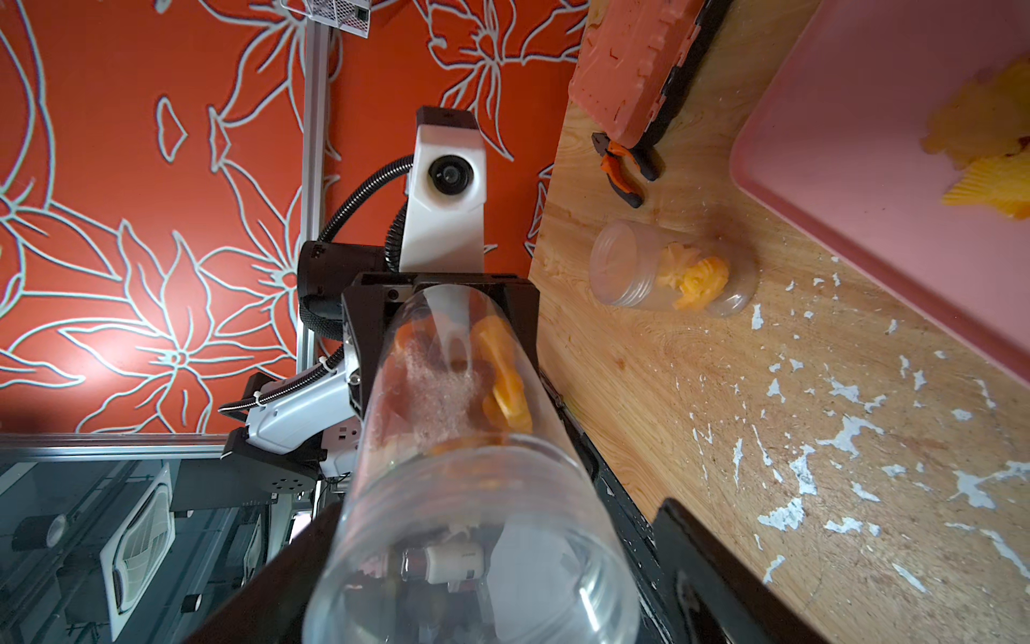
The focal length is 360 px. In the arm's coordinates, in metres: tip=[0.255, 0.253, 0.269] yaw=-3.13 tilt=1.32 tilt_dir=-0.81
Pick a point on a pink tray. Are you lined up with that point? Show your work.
Pink tray: at (828, 157)
Spot straight below the gripper: (990, 489)
Gap right in the picture ≈ -0.018 m
Gap up in the picture ≈ 0.200 m
Picture right, in the arm's axes = (cos(yaw), sin(yaw)) = (cos(-3.13), sin(-3.13)) = (-1.000, -0.012)
Picture up, in the arm's axes = (-sin(yaw), cos(yaw)) = (0.012, -1.000)
Move = gap right × picture right + gap up × picture up = -0.018 × (-1.000, -0.012) + 0.200 × (0.012, -1.000) = (0.020, -0.200) m
New position = tip + move = (0.255, 0.253) + (0.020, -0.200) = (0.275, 0.053) m
Length of the move = √(0.020² + (-0.200)²) = 0.201 m
Lined up (within 0.02 m)? 0.201 ≥ 0.02, so no
